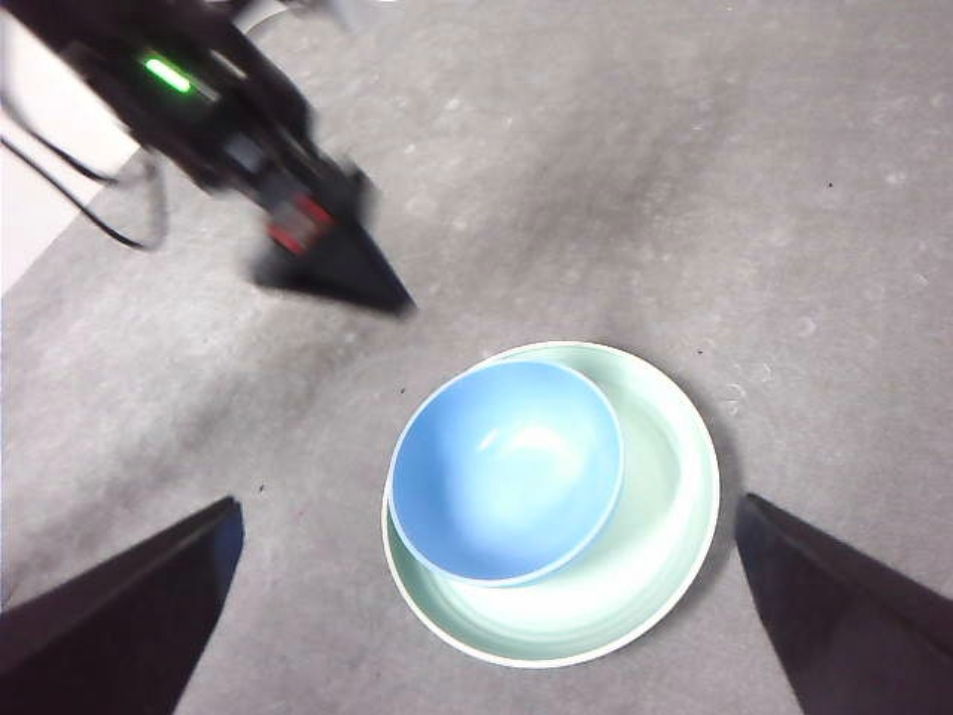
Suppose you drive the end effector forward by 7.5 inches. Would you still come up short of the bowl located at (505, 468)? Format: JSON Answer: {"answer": true}
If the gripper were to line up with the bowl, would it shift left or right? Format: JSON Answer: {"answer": "right"}
